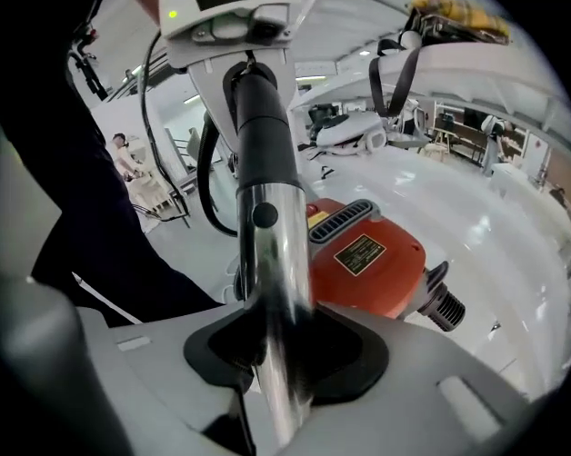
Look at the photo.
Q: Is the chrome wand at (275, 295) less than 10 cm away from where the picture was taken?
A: yep
